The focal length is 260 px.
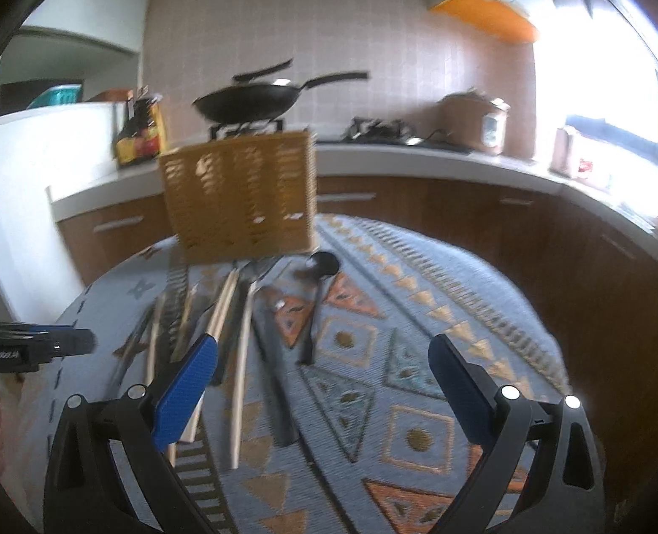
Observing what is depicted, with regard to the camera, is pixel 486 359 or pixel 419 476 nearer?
pixel 419 476

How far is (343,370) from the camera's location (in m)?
0.18

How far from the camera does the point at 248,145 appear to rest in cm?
23.8

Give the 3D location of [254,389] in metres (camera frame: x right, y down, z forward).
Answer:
(-0.053, 0.088, 0.166)

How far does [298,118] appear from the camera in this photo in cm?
88.8

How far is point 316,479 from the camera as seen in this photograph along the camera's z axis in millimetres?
113

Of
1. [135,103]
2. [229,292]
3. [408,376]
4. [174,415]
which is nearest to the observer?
[174,415]

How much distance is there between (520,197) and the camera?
1.810 feet

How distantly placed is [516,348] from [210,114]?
2.526 feet

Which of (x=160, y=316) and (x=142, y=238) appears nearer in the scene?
(x=160, y=316)

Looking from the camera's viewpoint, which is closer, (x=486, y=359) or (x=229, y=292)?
(x=486, y=359)

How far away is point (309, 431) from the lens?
5.53 inches

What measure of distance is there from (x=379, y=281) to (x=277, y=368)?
0.472 feet

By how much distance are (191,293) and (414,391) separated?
237 mm

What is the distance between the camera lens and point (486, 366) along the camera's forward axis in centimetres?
17.3

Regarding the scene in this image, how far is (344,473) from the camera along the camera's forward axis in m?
0.12

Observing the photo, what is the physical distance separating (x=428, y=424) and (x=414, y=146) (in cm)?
58.0

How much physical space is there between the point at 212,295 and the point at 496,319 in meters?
0.29

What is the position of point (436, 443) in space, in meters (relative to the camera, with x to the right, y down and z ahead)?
(0.069, 0.113, 0.128)

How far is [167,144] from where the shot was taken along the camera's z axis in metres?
0.82

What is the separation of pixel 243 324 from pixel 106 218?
47.3 centimetres

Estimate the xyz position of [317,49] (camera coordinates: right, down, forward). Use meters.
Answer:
(-0.042, -0.843, 0.743)

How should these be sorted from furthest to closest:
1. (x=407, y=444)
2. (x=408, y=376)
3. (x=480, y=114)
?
(x=480, y=114) → (x=408, y=376) → (x=407, y=444)
